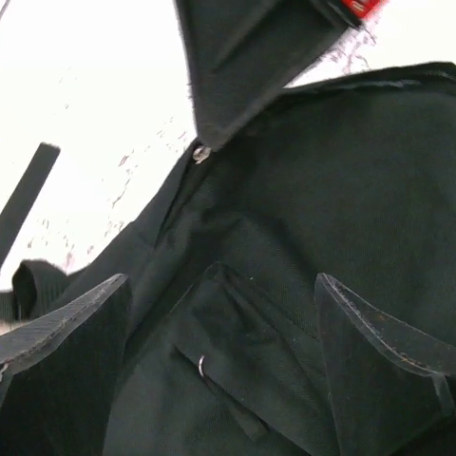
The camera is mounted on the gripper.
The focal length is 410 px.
> From the wrist camera view, is the strap at 8,228 on the gripper's left side? Return a boolean.
True
> Does the TCP fall short of the strap at 8,228 after 0.3m along its heading? Return a boolean.
False
